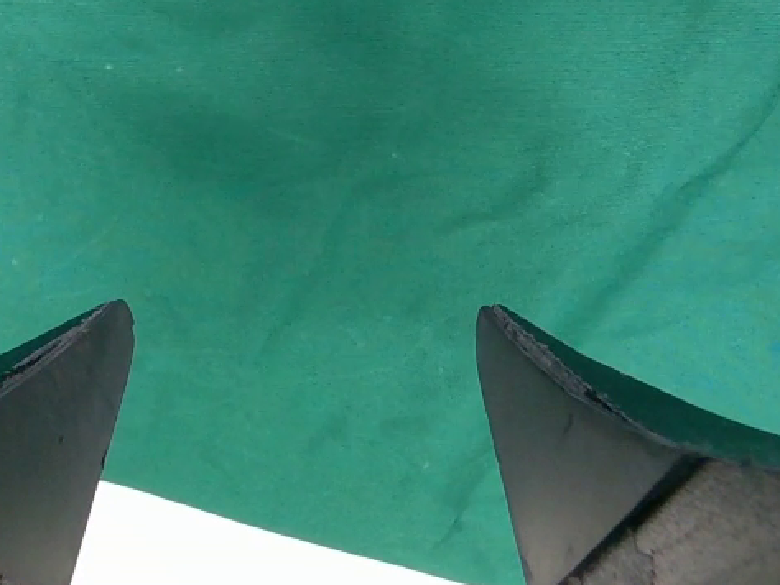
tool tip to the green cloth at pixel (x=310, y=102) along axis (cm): 8
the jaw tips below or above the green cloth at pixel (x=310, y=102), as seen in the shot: below
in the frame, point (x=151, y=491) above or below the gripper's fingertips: below
